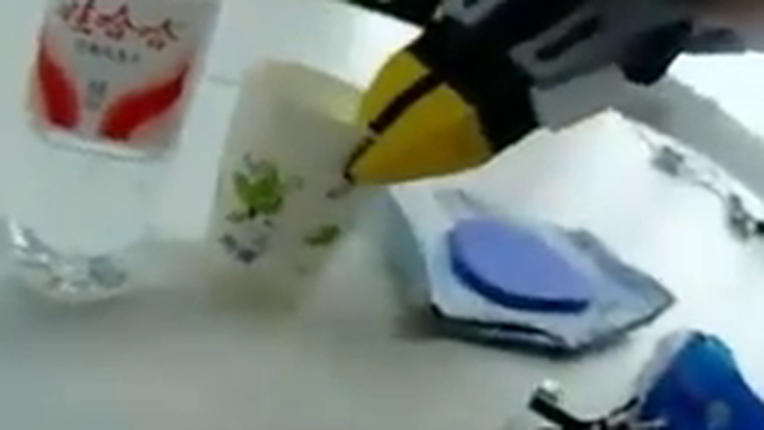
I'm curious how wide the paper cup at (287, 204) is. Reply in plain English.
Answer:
Roughly 0.056 m.
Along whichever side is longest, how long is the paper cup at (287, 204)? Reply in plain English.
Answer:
I'd say 0.093 m.
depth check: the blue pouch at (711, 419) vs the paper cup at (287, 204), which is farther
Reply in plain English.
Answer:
The blue pouch, by depth.
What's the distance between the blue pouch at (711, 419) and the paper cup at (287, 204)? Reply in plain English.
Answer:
Close to 0.252 m.
